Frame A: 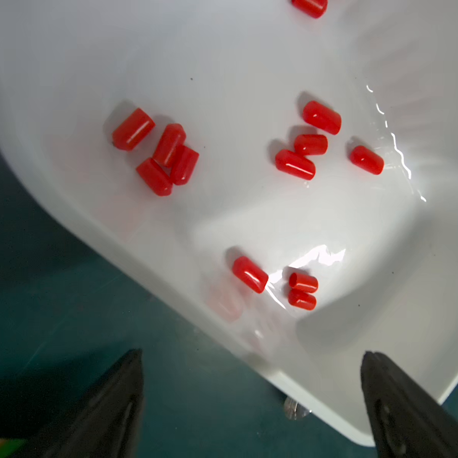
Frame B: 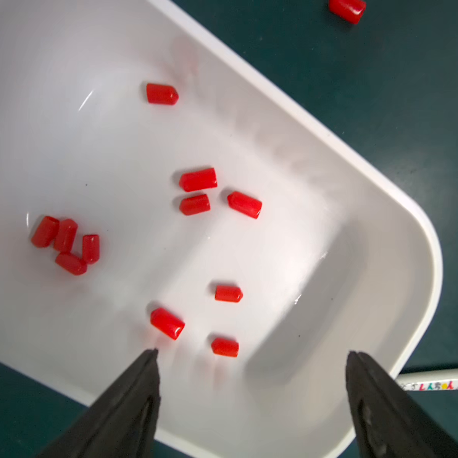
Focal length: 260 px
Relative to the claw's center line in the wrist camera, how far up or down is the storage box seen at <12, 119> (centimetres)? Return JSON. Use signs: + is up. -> {"up_cm": 7.1}
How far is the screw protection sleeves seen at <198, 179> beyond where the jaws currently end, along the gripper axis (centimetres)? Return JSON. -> {"estimate_cm": 10.1}
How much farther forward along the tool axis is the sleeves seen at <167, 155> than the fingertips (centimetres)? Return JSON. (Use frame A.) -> {"estimate_cm": 6.2}
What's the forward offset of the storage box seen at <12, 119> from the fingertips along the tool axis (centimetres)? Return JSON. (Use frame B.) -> {"estimate_cm": 9.3}
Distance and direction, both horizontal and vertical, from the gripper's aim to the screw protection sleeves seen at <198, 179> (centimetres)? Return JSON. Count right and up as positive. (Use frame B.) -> {"right_cm": -3.9, "up_cm": 3.5}
